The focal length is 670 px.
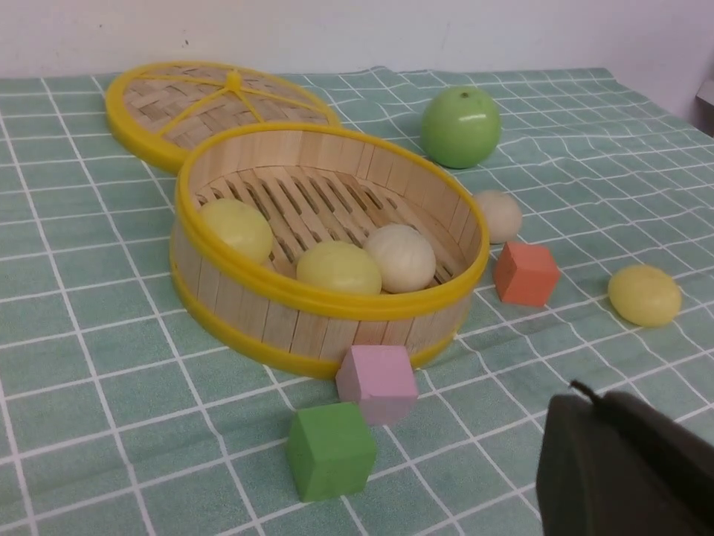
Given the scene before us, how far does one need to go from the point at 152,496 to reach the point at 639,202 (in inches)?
23.20

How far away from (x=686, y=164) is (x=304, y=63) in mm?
484

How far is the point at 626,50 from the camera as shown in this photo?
42.42 inches

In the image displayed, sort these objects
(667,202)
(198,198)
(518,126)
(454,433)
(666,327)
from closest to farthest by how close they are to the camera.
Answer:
(454,433), (198,198), (666,327), (667,202), (518,126)

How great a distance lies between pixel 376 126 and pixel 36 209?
371 mm

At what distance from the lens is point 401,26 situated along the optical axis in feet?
2.724

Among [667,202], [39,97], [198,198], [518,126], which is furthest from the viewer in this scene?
[518,126]

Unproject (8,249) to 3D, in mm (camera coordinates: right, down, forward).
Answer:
(-229, -13, 436)

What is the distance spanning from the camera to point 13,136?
54.2cm

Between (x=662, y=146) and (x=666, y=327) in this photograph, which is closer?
(x=666, y=327)

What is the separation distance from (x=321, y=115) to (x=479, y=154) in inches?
6.30

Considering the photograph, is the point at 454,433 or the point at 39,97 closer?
the point at 454,433

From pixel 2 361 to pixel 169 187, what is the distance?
0.703 feet

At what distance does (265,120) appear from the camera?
1.979 feet

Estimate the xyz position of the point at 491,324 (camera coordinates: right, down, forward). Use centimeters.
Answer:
(9.8, 4.1, 49.5)

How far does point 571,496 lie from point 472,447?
308mm

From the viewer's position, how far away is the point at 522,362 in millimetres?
468

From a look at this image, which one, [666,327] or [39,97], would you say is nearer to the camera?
[666,327]

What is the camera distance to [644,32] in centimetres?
107.2

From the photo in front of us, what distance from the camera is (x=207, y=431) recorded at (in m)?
0.361

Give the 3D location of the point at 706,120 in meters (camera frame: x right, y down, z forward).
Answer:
(0.641, -0.270, 1.271)

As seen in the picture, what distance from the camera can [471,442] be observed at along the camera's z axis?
1.309 ft

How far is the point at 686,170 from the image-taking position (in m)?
0.830
